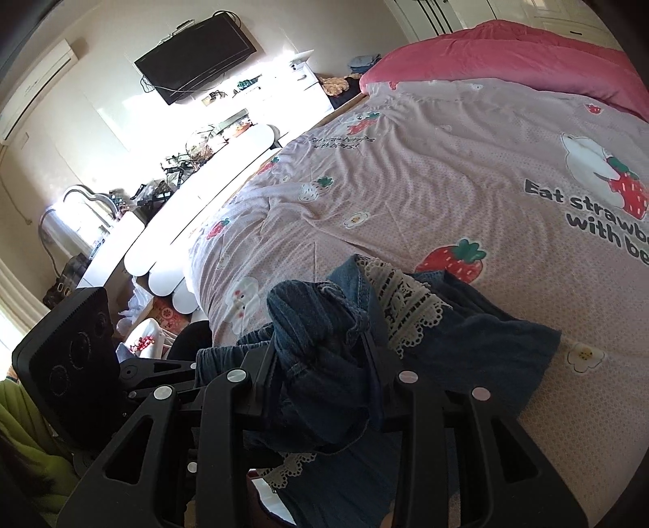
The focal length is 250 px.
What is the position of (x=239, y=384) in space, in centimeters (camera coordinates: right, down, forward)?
(-2.8, 3.9, 7.4)

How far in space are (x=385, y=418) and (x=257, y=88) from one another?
5.768 ft

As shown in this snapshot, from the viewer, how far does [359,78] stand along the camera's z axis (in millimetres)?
1472

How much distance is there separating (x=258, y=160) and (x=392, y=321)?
4.828ft

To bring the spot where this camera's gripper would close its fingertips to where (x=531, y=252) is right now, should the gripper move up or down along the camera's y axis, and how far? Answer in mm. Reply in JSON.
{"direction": "up", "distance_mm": 50}

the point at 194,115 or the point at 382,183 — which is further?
the point at 194,115

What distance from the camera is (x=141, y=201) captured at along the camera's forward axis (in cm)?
121.0

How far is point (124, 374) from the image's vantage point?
13.5cm

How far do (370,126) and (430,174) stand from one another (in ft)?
1.00

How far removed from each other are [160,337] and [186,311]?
89.3 cm

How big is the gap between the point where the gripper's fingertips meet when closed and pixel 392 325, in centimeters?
5.8

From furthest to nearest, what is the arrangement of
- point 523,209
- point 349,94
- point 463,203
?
point 349,94, point 463,203, point 523,209

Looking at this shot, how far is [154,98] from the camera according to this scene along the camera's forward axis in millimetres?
1082

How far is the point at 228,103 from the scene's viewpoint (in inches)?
52.20

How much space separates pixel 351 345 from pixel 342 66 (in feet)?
8.59

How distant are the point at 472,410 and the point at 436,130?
44.6 centimetres

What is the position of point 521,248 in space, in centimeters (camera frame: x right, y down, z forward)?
(18.2, -1.7, 17.2)

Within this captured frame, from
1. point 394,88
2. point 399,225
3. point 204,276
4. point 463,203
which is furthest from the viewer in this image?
point 394,88

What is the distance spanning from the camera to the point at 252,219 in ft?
1.62

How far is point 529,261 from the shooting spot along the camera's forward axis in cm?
16.1

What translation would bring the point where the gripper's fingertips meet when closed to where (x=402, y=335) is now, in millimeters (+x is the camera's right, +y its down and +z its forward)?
(53, 9, 27)

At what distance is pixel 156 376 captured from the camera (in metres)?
0.15

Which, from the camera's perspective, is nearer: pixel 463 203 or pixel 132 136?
pixel 463 203

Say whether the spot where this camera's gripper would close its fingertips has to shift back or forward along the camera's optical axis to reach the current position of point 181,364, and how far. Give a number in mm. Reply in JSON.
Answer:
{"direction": "forward", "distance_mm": 38}

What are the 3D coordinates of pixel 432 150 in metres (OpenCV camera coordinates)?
(0.172, -0.182, 0.329)

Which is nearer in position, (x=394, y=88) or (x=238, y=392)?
(x=238, y=392)

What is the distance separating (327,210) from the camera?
1.257 ft
